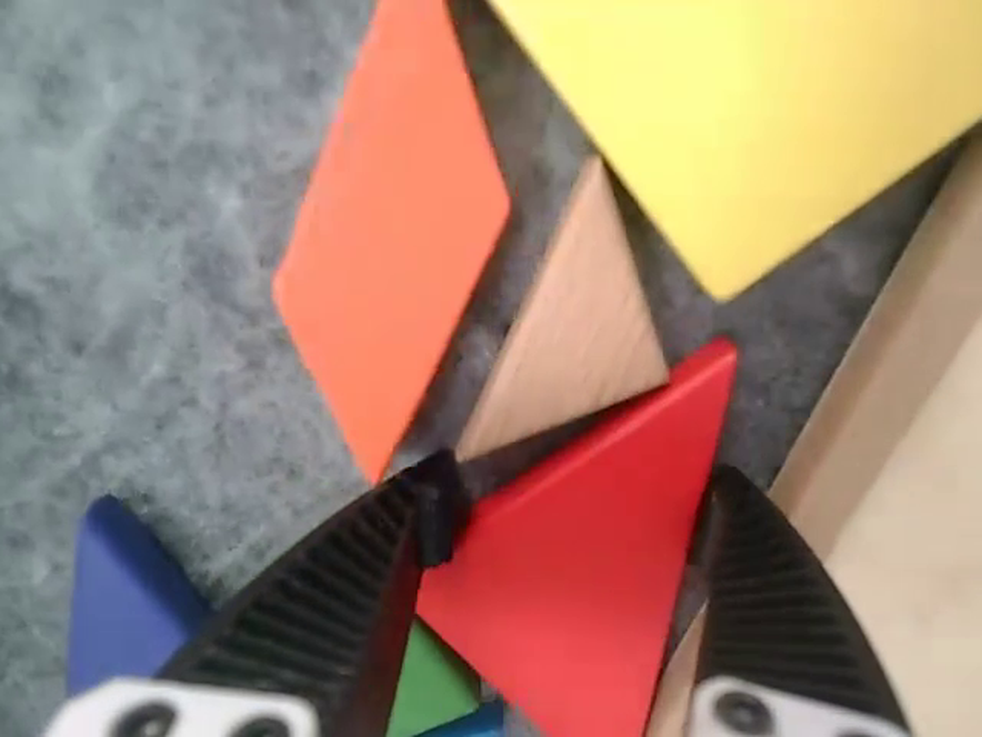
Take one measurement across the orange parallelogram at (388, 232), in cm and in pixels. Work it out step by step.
Real size ≈ 2.6 cm
Opposite edges: (303, 200), (482, 269)
Apparent size = √((482 - 303)² + (269 - 200)²) = 192 px
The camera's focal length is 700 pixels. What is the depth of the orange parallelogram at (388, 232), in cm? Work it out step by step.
Distance from the camera = focal length · real size / apparent size = 700 · 2.6 / 192 = 9.5 cm
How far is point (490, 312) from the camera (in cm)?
11.1
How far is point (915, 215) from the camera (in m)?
0.10
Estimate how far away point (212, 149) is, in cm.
10.2
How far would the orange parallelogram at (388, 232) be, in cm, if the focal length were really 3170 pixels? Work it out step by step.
Distance from the camera = focal length · real size / apparent size = 3170 · 2.6 / 192 = 42.9 cm
